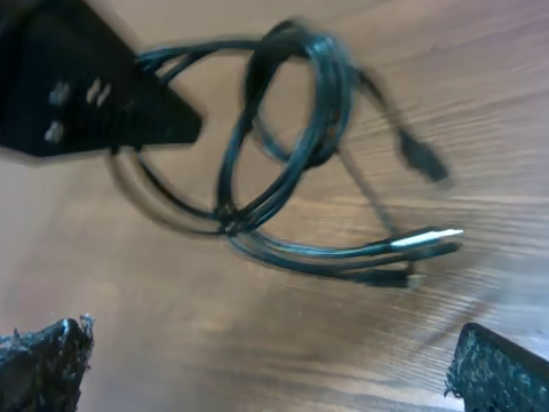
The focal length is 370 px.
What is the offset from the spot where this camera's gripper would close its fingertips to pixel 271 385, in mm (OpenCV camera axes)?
(-3, 128, 241)

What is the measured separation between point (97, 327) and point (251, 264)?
0.919ft

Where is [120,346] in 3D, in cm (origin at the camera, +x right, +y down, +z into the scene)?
(-20.3, 18.5, 49.1)

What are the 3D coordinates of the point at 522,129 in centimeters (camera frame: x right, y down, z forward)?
(22.2, -6.8, 32.8)

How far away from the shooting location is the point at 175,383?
402 millimetres

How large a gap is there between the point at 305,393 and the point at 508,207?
22.7 cm

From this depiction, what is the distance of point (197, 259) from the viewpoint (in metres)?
0.50

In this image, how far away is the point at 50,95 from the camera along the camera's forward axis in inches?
5.90

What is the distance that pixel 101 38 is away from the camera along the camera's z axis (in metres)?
0.15

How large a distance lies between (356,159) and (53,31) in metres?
0.34

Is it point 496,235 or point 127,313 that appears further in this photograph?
point 127,313

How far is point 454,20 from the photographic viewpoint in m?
0.46

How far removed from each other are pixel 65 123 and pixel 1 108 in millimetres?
23

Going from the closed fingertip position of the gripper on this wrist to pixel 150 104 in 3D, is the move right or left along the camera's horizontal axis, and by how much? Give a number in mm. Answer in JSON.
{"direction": "left", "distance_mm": 57}

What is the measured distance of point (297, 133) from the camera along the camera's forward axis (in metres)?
0.52

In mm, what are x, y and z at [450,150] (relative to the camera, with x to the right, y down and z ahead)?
(172, -54, 360)

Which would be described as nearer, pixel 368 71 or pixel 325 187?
pixel 325 187

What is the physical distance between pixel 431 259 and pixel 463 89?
19.8 cm

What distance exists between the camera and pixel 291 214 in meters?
0.44

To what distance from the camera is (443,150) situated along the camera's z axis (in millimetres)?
365

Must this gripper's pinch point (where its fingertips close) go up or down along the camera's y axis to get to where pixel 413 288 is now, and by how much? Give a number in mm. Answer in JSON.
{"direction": "down", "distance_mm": 35}

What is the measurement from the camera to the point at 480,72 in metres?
0.39

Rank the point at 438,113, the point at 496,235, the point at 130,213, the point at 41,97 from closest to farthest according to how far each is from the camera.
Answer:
the point at 41,97, the point at 496,235, the point at 438,113, the point at 130,213

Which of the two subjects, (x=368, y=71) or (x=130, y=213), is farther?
(x=130, y=213)

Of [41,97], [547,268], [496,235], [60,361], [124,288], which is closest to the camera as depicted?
[60,361]

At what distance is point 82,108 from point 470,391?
17.7 cm

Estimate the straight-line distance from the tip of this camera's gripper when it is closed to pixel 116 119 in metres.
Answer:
0.13
